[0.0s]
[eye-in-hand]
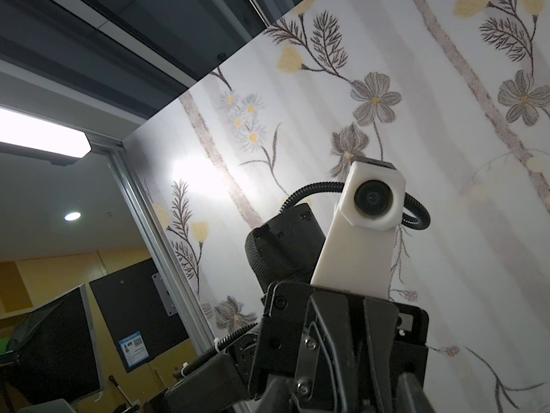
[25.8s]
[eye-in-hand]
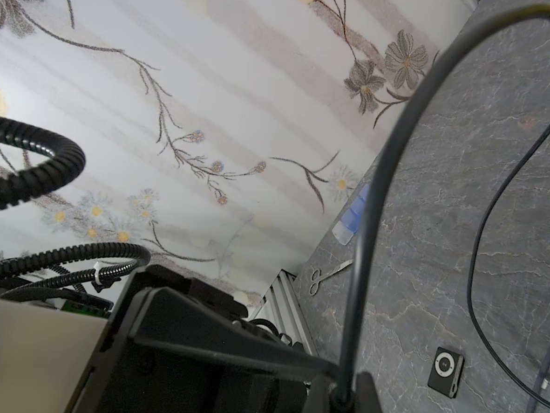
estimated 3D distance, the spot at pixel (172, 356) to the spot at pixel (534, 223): 14.1 in
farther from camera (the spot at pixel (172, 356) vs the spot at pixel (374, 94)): the spot at pixel (374, 94)
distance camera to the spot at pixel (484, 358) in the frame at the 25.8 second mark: 10.9 in
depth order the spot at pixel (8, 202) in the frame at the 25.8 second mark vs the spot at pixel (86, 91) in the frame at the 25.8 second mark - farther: the spot at pixel (86, 91) in the frame at the 25.8 second mark
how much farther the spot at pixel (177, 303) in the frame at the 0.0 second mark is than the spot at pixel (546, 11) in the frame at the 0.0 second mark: 9.9 in
